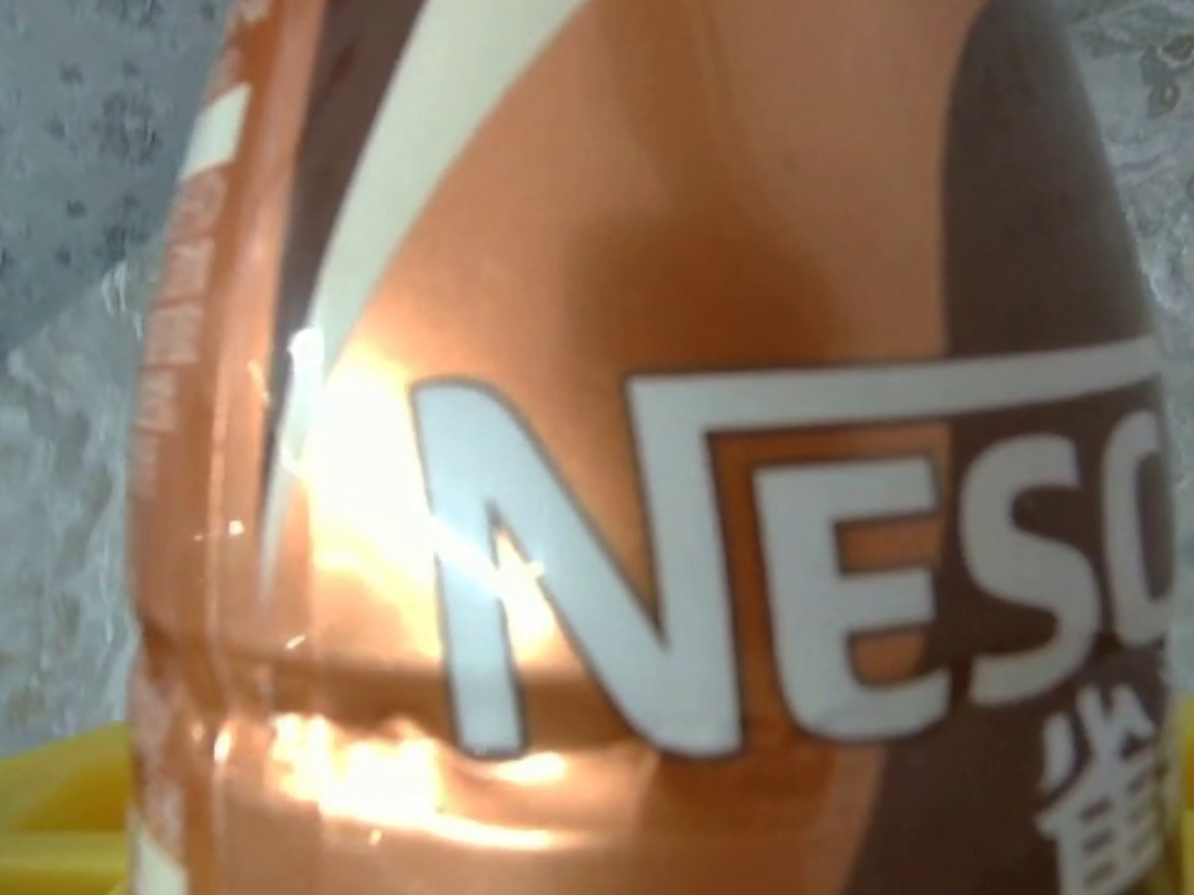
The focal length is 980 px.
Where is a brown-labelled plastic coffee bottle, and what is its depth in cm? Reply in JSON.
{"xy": [646, 477], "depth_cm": 5.2}
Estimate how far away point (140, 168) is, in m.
0.628
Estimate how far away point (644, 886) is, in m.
0.049
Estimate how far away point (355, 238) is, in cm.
5.4
